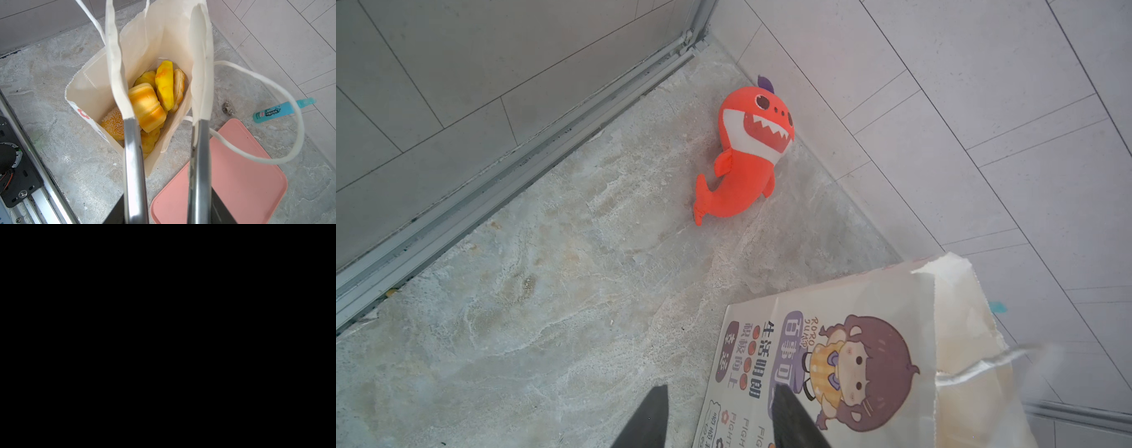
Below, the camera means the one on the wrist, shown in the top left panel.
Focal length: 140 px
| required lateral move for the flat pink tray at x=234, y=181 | Right. |
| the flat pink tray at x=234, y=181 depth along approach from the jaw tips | 0.22 meters. |
